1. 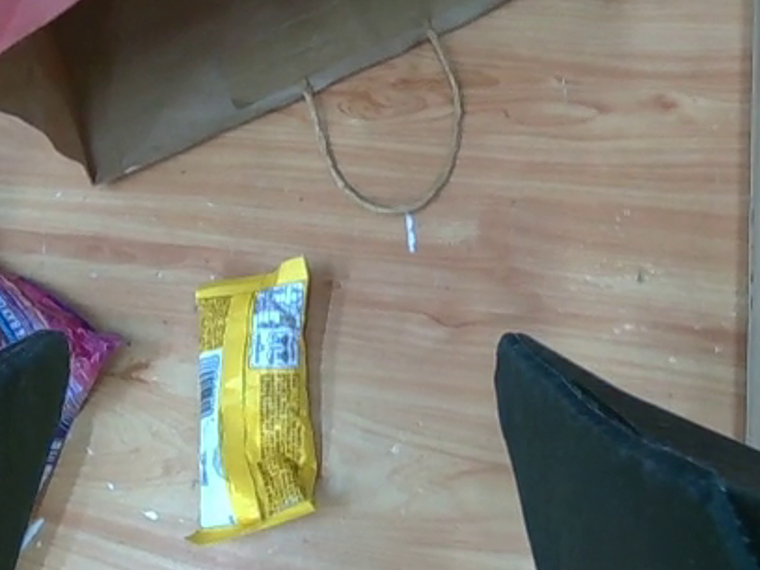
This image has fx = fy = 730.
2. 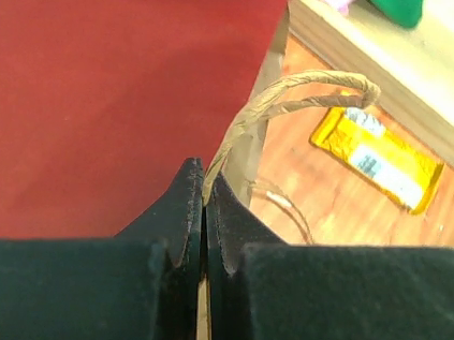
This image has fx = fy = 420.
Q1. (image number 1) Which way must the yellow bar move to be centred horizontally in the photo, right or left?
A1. right

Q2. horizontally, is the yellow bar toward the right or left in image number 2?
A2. right

